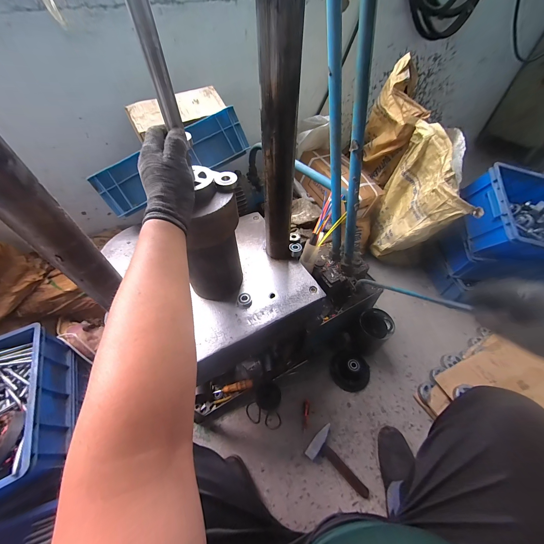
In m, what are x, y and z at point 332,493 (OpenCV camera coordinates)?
(0.180, 0.655, 0.689)

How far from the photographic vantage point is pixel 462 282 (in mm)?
1004

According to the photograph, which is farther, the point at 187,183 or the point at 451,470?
the point at 451,470

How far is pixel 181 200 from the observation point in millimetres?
312

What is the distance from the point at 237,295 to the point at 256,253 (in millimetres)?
153

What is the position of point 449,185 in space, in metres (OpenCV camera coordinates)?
(0.567, -0.277, 0.748)

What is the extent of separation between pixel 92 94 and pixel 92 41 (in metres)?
0.124

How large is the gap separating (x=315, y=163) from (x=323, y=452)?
114.0 centimetres

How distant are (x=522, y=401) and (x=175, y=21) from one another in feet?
4.008

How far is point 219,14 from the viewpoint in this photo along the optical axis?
71.5cm

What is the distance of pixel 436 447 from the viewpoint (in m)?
0.445

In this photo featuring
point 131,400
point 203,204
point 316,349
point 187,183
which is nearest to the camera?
point 131,400

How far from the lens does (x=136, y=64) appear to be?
70.4 cm

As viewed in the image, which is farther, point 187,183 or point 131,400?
point 187,183

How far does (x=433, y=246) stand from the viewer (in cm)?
106.8

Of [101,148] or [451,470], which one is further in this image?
[101,148]

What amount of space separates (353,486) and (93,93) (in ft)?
4.609

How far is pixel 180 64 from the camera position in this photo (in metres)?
0.757

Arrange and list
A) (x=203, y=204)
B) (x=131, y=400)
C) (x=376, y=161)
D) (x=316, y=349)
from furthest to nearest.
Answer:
(x=376, y=161) → (x=316, y=349) → (x=203, y=204) → (x=131, y=400)

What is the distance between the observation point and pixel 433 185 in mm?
798

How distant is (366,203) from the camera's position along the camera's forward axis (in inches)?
41.72

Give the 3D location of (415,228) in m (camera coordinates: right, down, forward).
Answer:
(0.556, -0.170, 0.903)

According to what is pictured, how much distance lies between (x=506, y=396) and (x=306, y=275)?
0.436m
